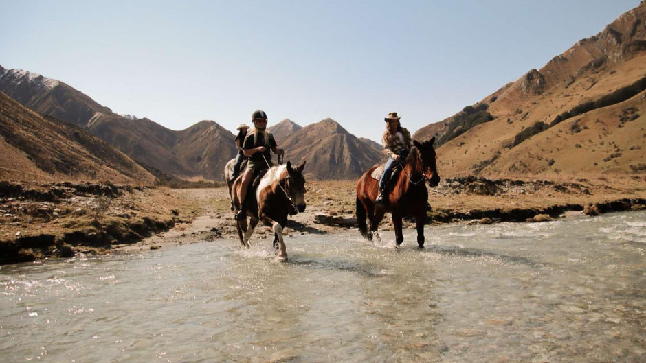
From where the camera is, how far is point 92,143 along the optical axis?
65.2 meters

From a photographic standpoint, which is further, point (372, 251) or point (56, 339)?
point (372, 251)

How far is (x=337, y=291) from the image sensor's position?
20.2 feet

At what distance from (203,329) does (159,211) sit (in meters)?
14.4

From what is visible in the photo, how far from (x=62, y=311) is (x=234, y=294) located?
7.75 feet

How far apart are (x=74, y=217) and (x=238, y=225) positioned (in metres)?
5.38

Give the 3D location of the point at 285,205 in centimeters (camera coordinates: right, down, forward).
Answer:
(-97, 62, 959)

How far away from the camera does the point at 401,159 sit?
10.4 m

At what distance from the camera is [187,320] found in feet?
15.9

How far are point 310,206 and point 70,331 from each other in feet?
55.0

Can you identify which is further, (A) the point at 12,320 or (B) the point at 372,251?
(B) the point at 372,251

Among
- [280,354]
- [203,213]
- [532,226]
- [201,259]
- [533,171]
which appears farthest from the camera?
[533,171]

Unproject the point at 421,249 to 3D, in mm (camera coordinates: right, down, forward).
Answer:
(2679, 1848, 10062)

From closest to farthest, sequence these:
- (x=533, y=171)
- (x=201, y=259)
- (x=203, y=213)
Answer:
(x=201, y=259) < (x=203, y=213) < (x=533, y=171)

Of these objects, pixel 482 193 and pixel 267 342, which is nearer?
pixel 267 342

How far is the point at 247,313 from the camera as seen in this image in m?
5.09

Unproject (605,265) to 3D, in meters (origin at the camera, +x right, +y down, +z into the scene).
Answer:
(5.65, 1.68, 7.41)

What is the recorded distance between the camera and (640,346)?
3.71 meters

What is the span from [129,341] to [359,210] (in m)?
9.85

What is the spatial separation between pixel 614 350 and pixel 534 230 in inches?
439

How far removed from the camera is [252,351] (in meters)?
3.85

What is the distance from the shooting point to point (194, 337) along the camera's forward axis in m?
4.24

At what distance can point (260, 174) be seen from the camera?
1067 cm
